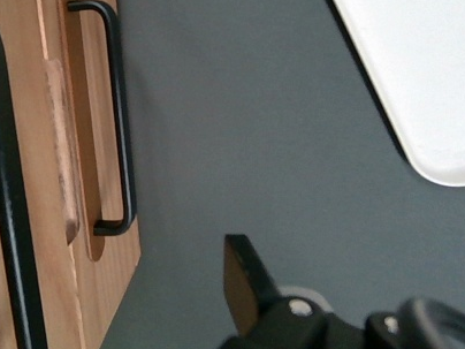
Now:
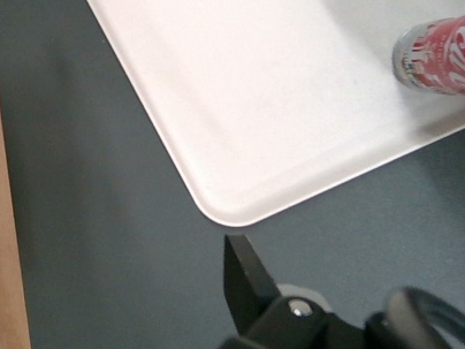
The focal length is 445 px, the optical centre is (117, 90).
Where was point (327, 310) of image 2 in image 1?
on the gripper
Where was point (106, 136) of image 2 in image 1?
[312, 91]
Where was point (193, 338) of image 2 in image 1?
[385, 285]
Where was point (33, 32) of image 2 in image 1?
out of view
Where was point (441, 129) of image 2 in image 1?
out of view
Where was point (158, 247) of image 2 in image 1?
[357, 200]
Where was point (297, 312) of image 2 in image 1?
on the gripper
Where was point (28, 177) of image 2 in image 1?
[223, 128]
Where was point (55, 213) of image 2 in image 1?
[250, 163]
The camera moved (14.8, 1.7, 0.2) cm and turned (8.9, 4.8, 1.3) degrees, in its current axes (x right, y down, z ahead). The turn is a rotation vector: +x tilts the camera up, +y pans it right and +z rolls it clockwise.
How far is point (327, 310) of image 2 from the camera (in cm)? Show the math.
In image 1: it moves with the camera, so can't triangulate
Depth ≈ 9.6 cm
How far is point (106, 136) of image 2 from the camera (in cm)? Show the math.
In image 1: (312, 91)
Lens distortion: small
Without the rotation = (312, 91) rotated by (-8.9, -4.8, -1.3) degrees = (272, 156)
Parallax in x = 272 - 106 = 166 px
Pixels from centre = 272 - 117 = 155 px
Depth = (focal length · move right - pixels from centre · move ahead) / parallax = (445 · 14.8 - 155 · 0.2) / 166 = (6586 - 31) / 166 = 6555 / 166 = 39.5 cm
